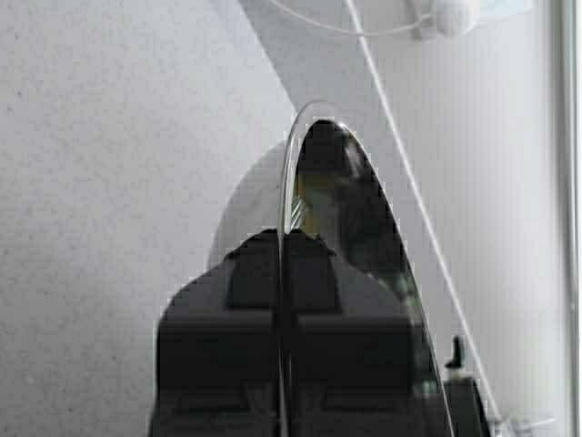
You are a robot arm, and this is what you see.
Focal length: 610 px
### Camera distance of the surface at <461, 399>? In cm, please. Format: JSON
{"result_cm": 83.5}

